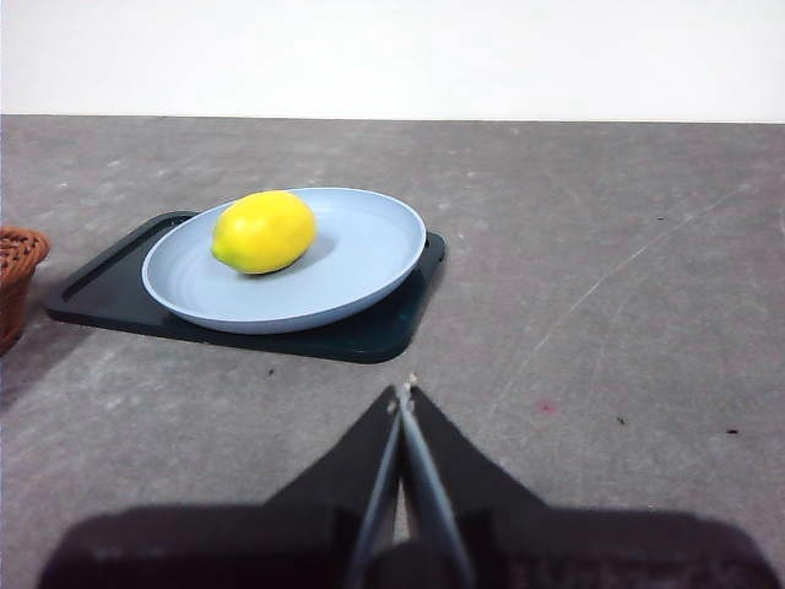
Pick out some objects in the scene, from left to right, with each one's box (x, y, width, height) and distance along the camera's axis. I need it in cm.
1. brown wicker basket: [0, 226, 50, 130], 34.4 cm
2. black tray: [45, 211, 400, 152], 40.6 cm
3. light blue plate: [142, 188, 284, 146], 43.3 cm
4. yellow lemon: [211, 190, 105, 84], 37.7 cm

